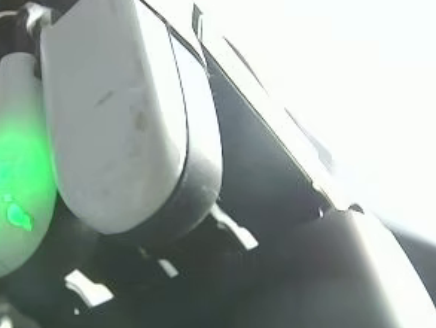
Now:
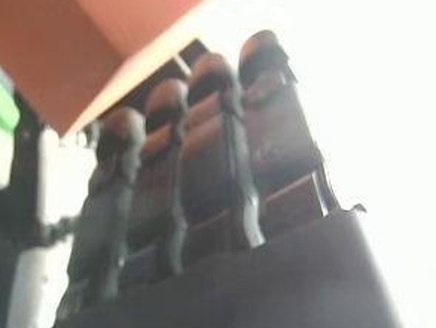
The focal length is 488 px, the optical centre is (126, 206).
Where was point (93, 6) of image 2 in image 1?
out of view
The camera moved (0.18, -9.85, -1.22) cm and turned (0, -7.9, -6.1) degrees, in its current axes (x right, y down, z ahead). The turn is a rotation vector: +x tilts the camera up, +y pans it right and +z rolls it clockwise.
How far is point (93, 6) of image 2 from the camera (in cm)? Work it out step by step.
In image 1: out of view, so can't triangulate
Depth by eye: about 15.6 cm
